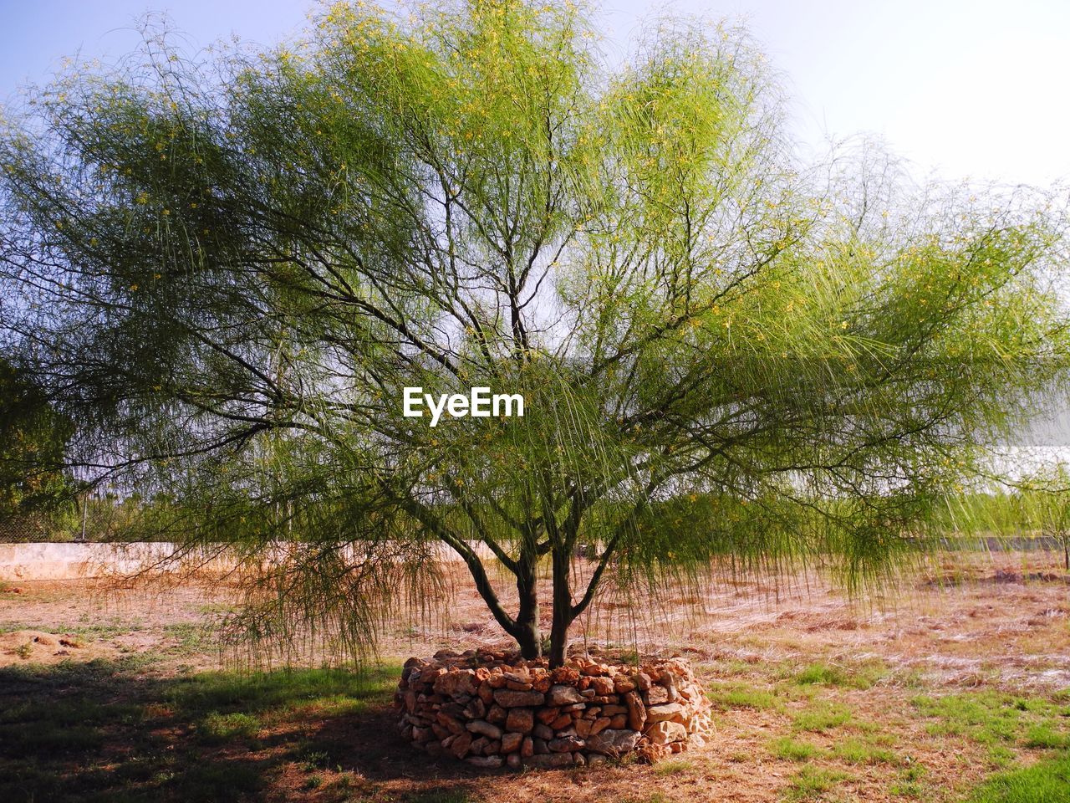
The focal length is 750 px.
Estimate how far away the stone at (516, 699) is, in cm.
479.7
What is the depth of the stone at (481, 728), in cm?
487.1
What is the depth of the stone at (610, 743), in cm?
476.2
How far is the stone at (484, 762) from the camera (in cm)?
478.1
